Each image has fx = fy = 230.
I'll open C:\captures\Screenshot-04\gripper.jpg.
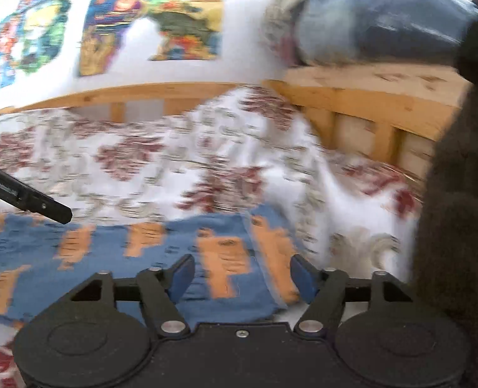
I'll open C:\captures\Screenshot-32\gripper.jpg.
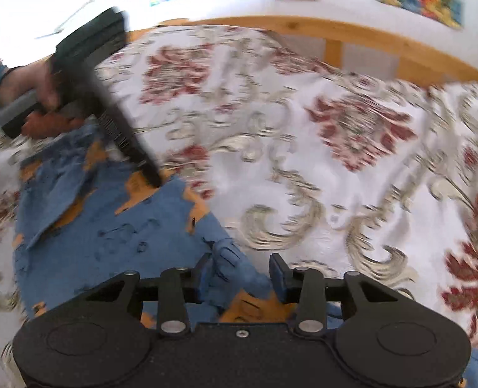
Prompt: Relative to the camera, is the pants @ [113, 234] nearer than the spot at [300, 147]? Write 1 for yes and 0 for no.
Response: 1

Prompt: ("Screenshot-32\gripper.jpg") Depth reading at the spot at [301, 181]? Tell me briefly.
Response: Roughly 255 millimeters.

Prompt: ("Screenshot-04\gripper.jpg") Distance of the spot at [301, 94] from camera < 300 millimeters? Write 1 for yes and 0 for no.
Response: 0

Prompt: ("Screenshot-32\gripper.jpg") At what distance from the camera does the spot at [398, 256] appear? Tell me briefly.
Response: Close to 158 millimeters.

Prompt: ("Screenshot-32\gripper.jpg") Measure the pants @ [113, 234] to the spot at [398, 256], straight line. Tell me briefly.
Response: Best guess: 255 millimeters.

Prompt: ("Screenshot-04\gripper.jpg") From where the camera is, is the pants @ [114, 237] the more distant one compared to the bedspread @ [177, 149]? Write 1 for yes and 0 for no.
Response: 0

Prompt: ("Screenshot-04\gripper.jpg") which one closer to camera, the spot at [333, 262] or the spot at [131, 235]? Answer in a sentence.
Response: It looks like the spot at [333, 262] is nearer.

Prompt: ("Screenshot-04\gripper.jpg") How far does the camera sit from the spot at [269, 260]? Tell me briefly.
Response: 209 millimeters from the camera.

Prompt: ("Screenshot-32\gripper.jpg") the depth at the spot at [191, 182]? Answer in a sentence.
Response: Its depth is about 265 millimeters.

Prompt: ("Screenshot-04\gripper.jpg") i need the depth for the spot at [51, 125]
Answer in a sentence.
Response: It's roughly 494 millimeters from the lens.

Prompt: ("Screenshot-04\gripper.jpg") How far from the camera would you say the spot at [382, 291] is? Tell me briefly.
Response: Maybe 66 millimeters.

